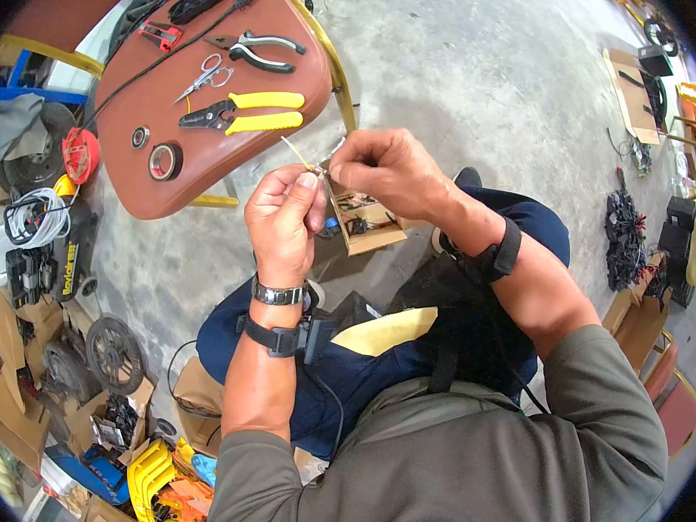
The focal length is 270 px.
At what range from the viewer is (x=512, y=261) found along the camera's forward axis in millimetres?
231

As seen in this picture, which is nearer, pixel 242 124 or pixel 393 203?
pixel 393 203

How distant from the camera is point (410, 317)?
1.791 ft

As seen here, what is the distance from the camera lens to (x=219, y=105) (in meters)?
0.258

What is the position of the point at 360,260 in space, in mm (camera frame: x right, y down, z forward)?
(37, -2, 785)

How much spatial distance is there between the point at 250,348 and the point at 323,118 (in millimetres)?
654

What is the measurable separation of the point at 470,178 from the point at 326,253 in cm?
46.7

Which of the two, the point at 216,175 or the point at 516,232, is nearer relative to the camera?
the point at 516,232

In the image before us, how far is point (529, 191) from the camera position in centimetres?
70.3

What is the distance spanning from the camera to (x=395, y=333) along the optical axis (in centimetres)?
53.3

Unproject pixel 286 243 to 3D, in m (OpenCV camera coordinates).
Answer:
(-0.057, -0.016, 0.247)

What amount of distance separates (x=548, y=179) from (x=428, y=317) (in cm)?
66.4

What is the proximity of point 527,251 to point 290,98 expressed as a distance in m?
0.304

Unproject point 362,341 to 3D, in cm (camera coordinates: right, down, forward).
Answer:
(3.1, 16.6, 53.8)

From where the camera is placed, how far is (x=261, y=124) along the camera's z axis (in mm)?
265

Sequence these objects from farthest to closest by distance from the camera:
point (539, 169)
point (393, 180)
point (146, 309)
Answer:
point (146, 309) → point (539, 169) → point (393, 180)

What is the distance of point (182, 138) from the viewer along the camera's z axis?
0.884 ft

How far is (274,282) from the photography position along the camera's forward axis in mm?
264

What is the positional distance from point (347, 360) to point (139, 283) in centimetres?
94.6

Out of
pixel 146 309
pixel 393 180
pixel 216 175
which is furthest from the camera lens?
pixel 146 309

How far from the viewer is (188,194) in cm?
32.5

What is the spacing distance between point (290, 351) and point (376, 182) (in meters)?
0.201

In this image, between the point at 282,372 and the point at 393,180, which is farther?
the point at 282,372
